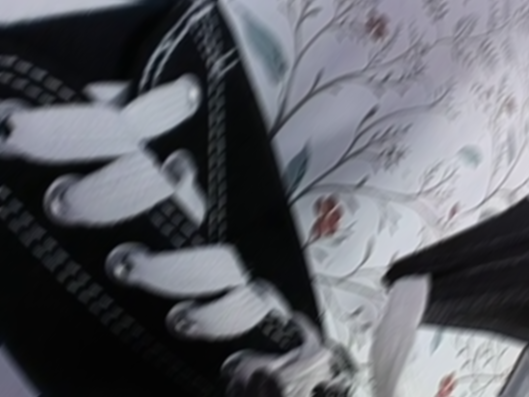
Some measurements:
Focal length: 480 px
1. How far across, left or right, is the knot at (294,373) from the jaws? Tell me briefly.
Best guess: 0.9 centimetres to the right.
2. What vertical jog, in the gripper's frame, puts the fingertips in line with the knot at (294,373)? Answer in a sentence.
Nudge it 0.6 centimetres up.
